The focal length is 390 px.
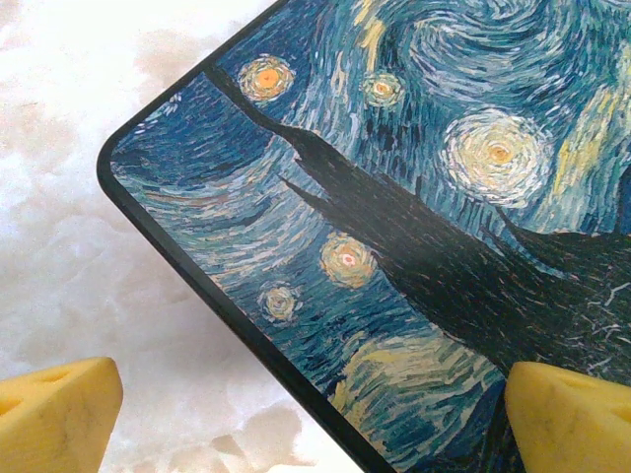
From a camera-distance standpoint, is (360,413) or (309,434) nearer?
(360,413)

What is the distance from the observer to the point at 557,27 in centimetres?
12.9

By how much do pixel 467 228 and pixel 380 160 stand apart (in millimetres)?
32

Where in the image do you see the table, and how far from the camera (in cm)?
(59, 197), 20.6 cm

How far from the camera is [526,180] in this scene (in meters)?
0.11

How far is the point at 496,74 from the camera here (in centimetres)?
12.4

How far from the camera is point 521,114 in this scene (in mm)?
120

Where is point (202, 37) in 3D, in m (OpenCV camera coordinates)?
(-0.064, -0.122, 0.232)

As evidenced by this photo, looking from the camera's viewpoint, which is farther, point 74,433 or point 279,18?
point 279,18

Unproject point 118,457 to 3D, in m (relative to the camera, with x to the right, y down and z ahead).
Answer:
(-0.084, 0.097, 0.170)

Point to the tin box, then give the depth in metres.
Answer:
[394, 197], 0.114 metres

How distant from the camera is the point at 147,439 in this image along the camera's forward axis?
0.564ft

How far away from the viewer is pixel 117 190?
112 mm

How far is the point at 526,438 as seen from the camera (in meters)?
0.09

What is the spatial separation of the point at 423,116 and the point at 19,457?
126mm

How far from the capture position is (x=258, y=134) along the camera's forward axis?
0.392ft

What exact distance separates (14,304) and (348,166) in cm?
18.3

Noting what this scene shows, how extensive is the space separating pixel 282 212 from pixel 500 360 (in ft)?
0.23
